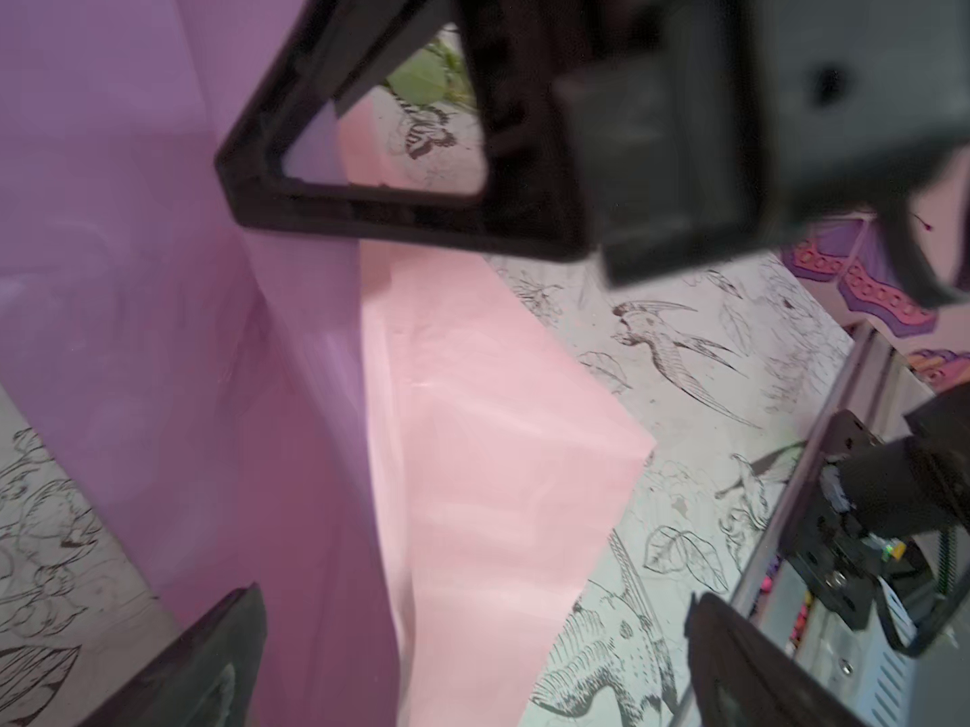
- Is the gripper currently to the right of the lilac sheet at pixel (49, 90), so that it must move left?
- Yes.
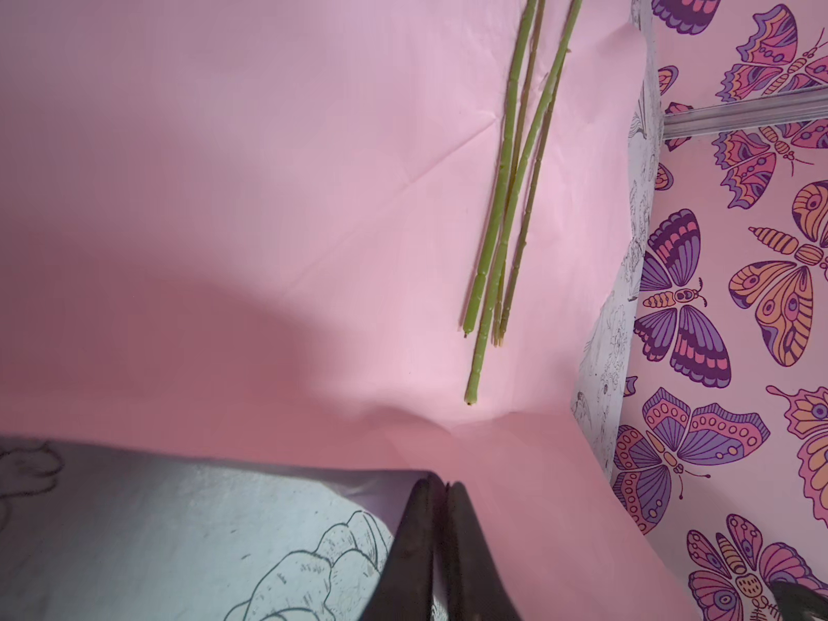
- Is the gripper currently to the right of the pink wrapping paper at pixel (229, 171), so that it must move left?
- Yes.
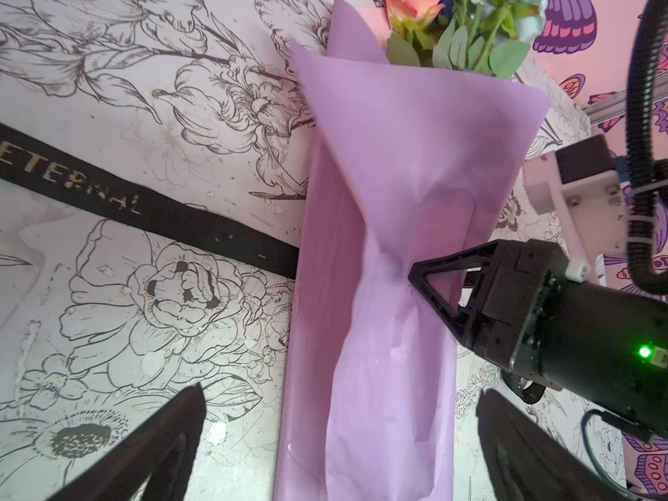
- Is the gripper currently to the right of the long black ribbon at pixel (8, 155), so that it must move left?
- Yes.
